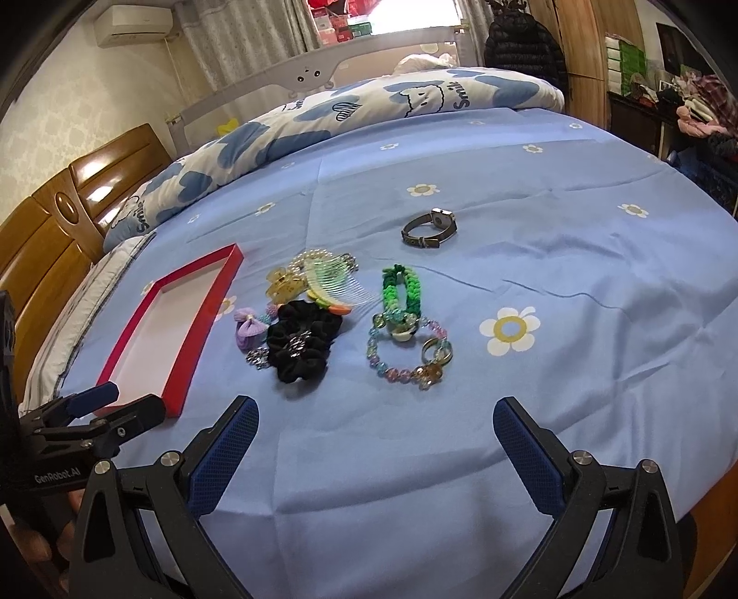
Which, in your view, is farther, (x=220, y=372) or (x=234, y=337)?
(x=234, y=337)

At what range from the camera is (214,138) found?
4.296 feet

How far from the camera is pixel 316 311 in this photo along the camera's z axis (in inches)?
9.68

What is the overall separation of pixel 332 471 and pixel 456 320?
14.4cm

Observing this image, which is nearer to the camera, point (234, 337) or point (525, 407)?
point (525, 407)

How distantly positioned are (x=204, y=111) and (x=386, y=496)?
6.592 ft

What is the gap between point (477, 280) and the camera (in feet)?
0.800

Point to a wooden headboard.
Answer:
(56, 221)

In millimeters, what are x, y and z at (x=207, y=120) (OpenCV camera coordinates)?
(-1037, -1216, 1211)

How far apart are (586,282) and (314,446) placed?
25.5 cm

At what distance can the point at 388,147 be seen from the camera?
0.617 meters

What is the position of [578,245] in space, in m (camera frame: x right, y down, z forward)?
(0.216, -0.076, 0.240)

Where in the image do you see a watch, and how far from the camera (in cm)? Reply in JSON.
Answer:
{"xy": [429, 228], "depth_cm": 33.0}

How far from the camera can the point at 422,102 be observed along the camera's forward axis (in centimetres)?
73.8

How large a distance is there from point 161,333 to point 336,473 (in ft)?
1.145

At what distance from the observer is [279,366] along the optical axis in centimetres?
20.4

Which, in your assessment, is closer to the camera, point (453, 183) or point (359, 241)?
point (359, 241)

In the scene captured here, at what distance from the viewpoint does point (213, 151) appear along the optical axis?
0.775 m

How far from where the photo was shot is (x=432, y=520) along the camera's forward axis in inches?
4.81
